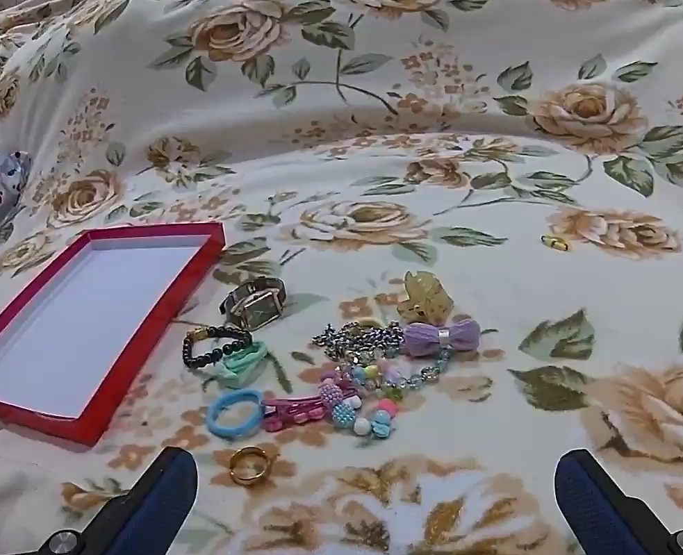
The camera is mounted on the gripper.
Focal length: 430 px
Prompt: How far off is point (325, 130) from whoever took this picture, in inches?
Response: That's 25.7 inches.

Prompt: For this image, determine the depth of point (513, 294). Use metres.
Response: Roughly 0.319 metres from the viewpoint.

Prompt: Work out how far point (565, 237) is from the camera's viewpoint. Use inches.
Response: Approximately 15.0 inches.

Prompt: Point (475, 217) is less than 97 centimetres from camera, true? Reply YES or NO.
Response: YES

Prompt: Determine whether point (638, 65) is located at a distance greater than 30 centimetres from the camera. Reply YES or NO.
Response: YES

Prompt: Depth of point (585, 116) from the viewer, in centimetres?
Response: Its depth is about 53.8 centimetres.

